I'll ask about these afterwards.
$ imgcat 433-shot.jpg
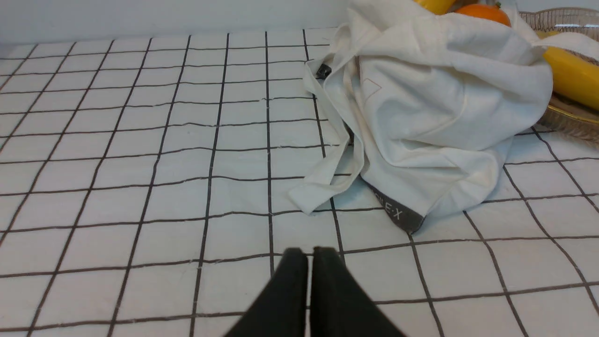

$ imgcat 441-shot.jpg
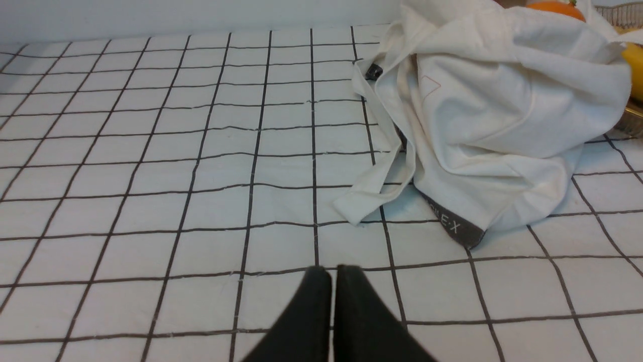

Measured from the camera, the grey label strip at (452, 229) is 298 millimetres away.
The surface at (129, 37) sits 536 millimetres from the camera.
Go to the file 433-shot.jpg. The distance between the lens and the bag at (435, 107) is 315 millimetres.
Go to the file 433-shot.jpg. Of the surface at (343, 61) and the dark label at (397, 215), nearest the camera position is the dark label at (397, 215).
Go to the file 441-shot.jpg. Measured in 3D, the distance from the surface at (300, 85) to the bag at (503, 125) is 212 millimetres.
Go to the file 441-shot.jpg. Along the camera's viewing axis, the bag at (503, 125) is 309 millimetres out.
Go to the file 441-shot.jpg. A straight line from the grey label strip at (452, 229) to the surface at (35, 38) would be 525 millimetres long.
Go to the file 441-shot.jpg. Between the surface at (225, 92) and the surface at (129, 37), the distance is 182 millimetres.
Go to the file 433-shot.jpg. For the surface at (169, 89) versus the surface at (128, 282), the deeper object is the surface at (169, 89).
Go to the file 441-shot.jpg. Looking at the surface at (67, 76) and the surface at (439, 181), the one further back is the surface at (67, 76).
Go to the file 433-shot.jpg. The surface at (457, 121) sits 309 millimetres from the camera.
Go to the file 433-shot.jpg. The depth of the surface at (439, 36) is 286 millimetres.
